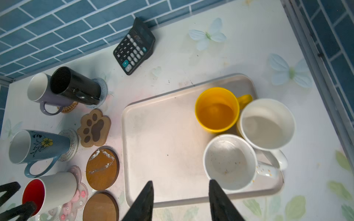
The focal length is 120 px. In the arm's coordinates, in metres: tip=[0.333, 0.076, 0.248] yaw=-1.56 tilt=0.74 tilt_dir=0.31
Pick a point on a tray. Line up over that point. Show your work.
Tray: pixel (162, 143)
Where the gripper would land: (202, 158)
Gap right in the image ≈ -0.107 m
Gap up in the image ≈ 0.036 m
Image right, in the arm's axes = (cos(yaw), sin(yaw)) = (cos(-1.56), sin(-1.56)) = (0.011, -1.000)
Image up, in the arm's axes = (-sin(yaw), cos(yaw)) = (1.000, 0.011)
Move = gap right * image right + gap up * image up = -0.107 * (0.011, -1.000) + 0.036 * (1.000, 0.011) = (0.035, 0.107) m
Goal = tip + move = (0.333, 0.076) + (0.035, 0.107) = (0.368, 0.183) m
Distance to move = sqrt(0.035^2 + 0.107^2) = 0.113 m
Lined up already (within 0.02 m)? 0.113 >= 0.02, so no
